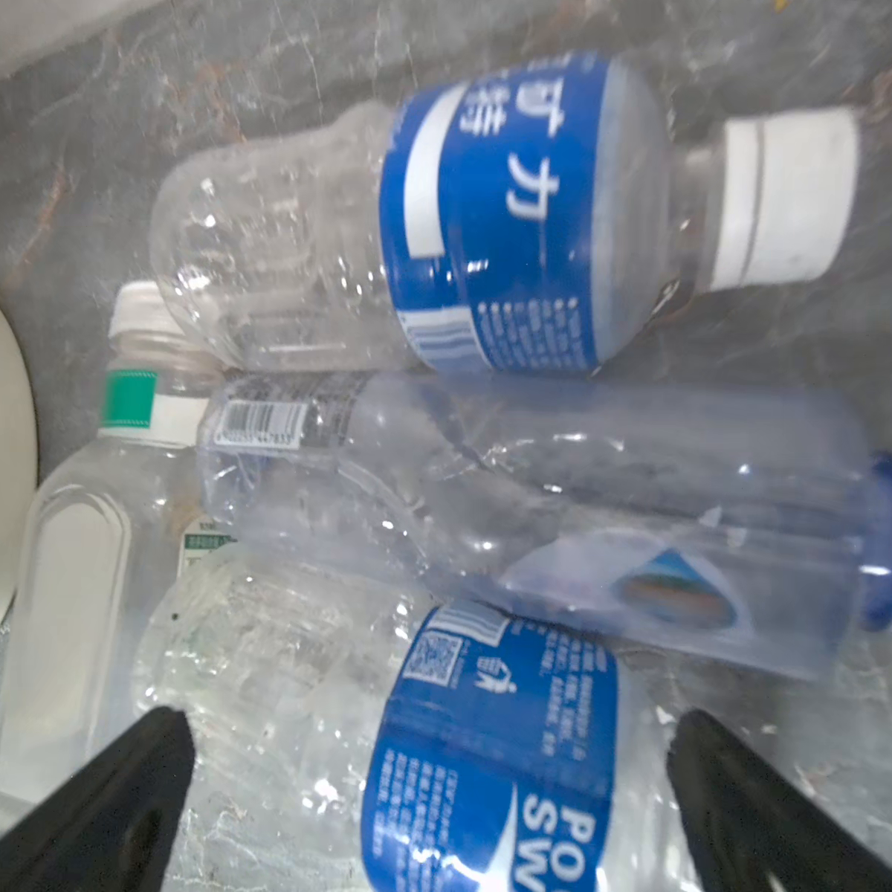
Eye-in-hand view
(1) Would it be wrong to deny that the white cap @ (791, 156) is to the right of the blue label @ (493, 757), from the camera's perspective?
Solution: yes
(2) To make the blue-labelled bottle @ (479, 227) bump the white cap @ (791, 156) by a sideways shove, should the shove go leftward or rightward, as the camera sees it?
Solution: rightward
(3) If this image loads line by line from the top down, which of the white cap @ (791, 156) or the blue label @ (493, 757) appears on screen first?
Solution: the white cap
